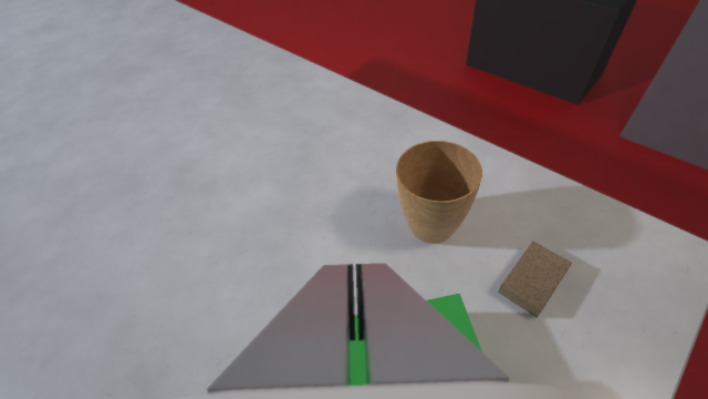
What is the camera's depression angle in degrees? 51
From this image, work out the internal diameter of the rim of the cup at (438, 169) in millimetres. 68
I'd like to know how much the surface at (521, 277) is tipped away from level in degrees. 0
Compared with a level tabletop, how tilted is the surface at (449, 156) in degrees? 86
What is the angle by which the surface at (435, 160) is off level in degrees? 85
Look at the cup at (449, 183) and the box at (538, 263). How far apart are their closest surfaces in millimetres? 57
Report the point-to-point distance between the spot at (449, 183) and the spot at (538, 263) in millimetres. 105
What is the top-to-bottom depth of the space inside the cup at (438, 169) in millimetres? 77
